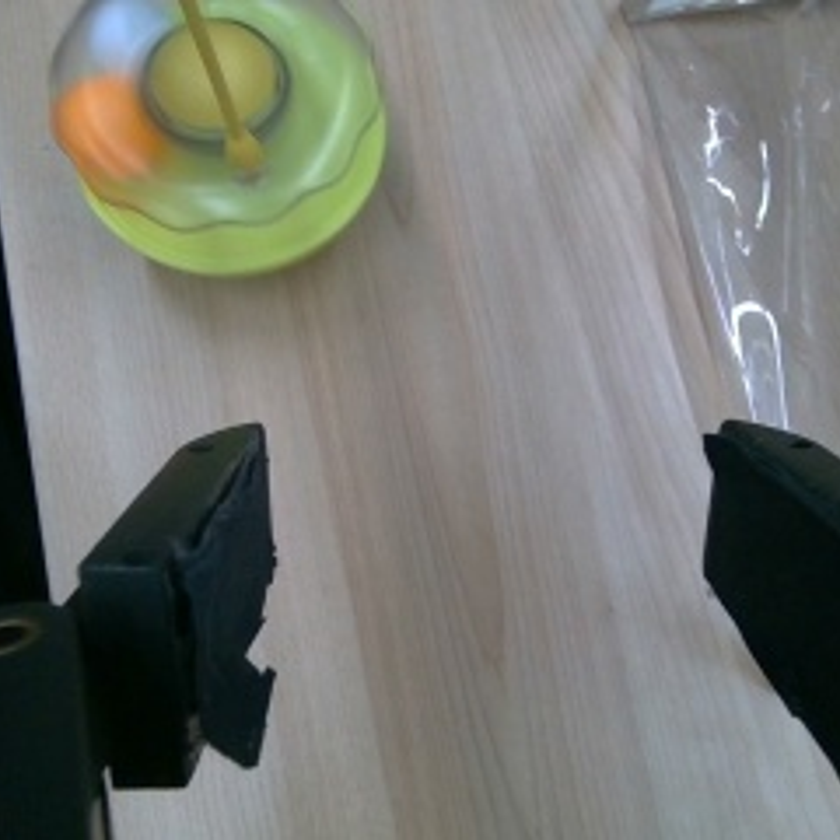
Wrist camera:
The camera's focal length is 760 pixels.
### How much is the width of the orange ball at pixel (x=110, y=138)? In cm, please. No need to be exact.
2

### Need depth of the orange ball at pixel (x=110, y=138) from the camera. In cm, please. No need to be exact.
19

